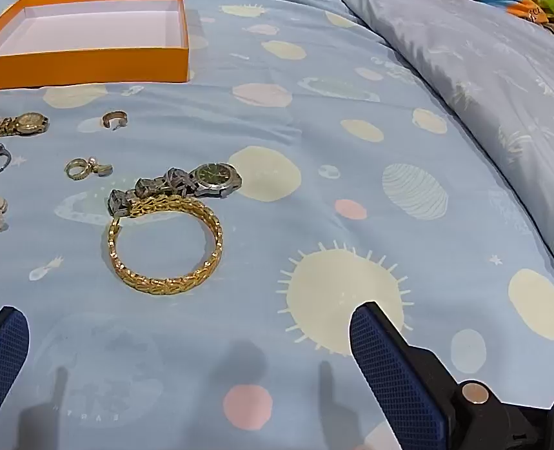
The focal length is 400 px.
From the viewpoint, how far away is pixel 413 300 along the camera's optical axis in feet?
0.65

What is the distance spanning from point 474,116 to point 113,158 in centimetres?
30.6

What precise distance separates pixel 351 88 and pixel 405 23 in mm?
198

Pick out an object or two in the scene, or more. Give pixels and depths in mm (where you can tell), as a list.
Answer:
- woven gold bangle (166, 247)
- silver watch (182, 183): 215 mm

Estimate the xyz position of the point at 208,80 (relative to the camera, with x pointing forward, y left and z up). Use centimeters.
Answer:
(31.4, 5.4, 12.1)

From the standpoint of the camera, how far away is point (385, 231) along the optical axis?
227 mm

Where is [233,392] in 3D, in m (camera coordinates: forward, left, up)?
(0.149, 0.015, -0.067)

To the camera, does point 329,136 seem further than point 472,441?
Yes

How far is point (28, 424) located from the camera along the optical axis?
0.12 meters

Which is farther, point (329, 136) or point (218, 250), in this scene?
point (329, 136)

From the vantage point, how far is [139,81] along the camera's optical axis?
0.960 feet

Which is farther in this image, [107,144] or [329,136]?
[329,136]

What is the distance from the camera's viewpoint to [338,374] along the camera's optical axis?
16.3 centimetres

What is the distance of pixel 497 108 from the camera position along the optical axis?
317 millimetres

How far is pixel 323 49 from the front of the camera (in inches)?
16.23

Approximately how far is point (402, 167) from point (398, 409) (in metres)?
0.21

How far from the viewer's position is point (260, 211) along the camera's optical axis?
21.9cm

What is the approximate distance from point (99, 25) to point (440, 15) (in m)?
0.49
